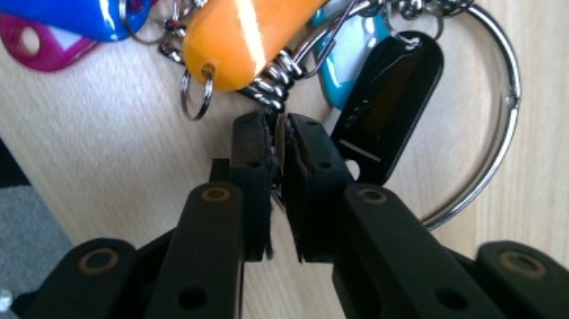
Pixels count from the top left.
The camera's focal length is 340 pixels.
The distance from the camera to the orange plastic key tag at column 264, row 3 comes out to 85 mm.
Lengthwise, the black tag at column 400, row 74 comes in at around 42 mm.
The distance from the camera to the black tag at column 400, row 74 comes out to 102 mm.
Width-wise, the black tag at column 400, row 74 comes in at 21 mm.
